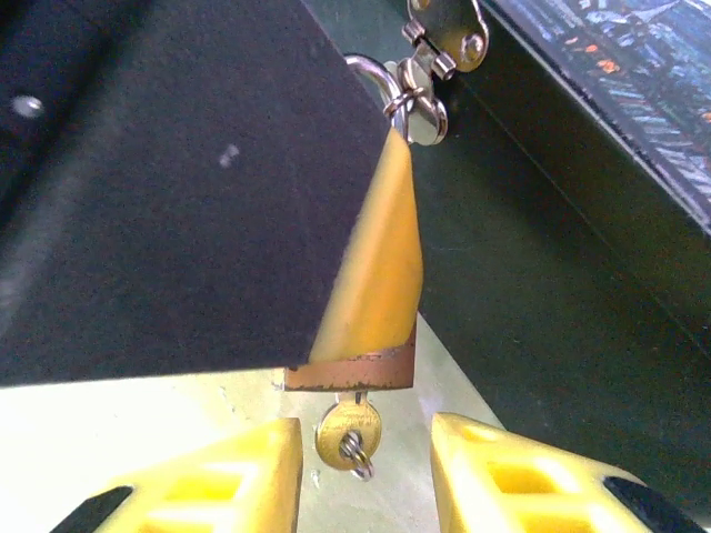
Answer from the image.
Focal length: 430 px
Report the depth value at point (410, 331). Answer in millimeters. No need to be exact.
Approximately 87 millimetres.
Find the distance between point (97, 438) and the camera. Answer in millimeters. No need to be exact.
Roughly 118 millimetres from the viewpoint.
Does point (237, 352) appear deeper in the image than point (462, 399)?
no
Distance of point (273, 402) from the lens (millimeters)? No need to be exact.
Roughly 133 millimetres.
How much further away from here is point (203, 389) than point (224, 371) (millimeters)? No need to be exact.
82 millimetres farther.
